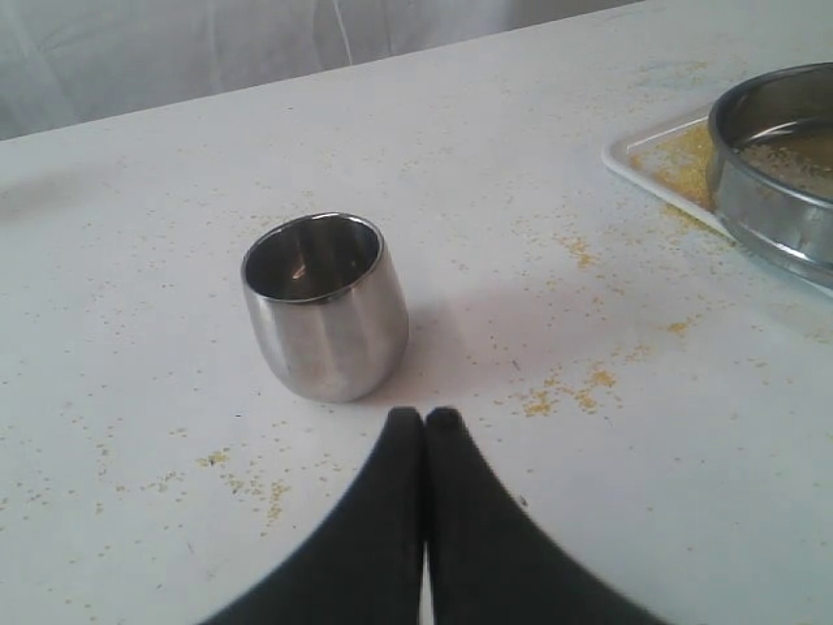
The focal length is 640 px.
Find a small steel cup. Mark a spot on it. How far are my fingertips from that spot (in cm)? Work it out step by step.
Where the fingertips would meet: at (423, 455), depth ≈ 12.0 cm
Small steel cup: at (326, 302), depth ≈ 26.9 cm
Forward = object depth - fingertip depth = 26.9 - 12.0 = 14.9 cm
Right of the fingertips ≈ -3.9 cm
Down from the fingertips ≈ -2.4 cm
Distance = √(forward² + right² + down²) = √(14.9² + (-3.9)² + (-2.4)²) = 15.6 cm
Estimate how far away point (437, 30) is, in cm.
75.2
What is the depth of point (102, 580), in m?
0.266
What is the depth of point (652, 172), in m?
0.442
